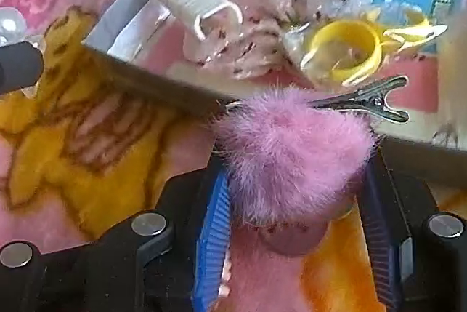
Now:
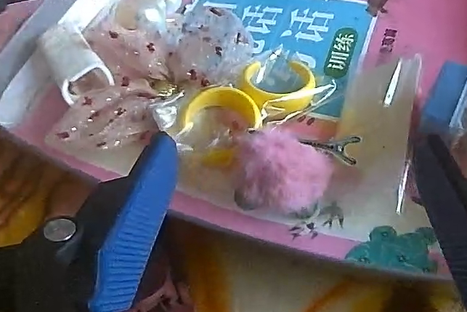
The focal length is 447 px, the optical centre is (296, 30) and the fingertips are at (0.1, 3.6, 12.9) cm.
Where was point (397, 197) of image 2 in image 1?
out of view
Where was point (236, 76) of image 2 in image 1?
[358, 18]
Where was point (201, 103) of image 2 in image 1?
[327, 36]
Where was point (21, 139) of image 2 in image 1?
[145, 71]
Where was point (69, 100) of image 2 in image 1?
[200, 35]
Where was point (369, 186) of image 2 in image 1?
out of view
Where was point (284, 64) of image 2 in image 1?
[395, 11]
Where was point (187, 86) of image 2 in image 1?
[313, 25]
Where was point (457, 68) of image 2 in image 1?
out of view
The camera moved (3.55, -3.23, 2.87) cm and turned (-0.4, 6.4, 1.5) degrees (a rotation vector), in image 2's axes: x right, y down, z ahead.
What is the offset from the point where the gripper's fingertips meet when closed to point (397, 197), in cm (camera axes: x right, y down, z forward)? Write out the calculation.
Match in image 1: out of view, so can't triangulate
Depth by eye ≈ 16.7 cm
Right of the camera ≈ 4.1 cm
Down from the camera ≈ 6.7 cm
From the fingertips = (right, down, depth) − fingertips = (4.1, 6.7, 16.7) − (0.1, 3.6, 12.9) = (4.0, 3.1, 3.8) cm
Would closing now pinch that exact spot? no
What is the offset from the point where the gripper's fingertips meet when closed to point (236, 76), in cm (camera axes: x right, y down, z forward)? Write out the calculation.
Match in image 1: (358, 18)
Lens distortion: small
Corrected for the turn = (358, 18) rotated by (0.4, -6.4, -1.5) degrees = (307, 14)
Shift in x = 307 − 236 = 71 px
Pixels from centre = 307 − 296 = 11 px
Depth = (focal length × move right − pixels from centre × move ahead) / shift = (447 × 3.55 − 11 × 2.87) / 71 = (1586.85 − 31.57) / 71 = 1555.28 / 71 = 21.9 cm
Right of the camera = (x − centre x) × depth / focal length = (236 − 296) × 21.9 / 447 = -2.9 cm
Down from the camera = (y − centre y) × depth / focal length = (76 − 30) × 21.9 / 447 = 2.3 cm
From the fingertips = (right, down, depth) − fingertips = (-2.9, 2.3, 21.9) − (0.1, 3.6, 12.9) = (-3.0, -1.3, 9.0) cm
Would closing now pinch that exact spot? no
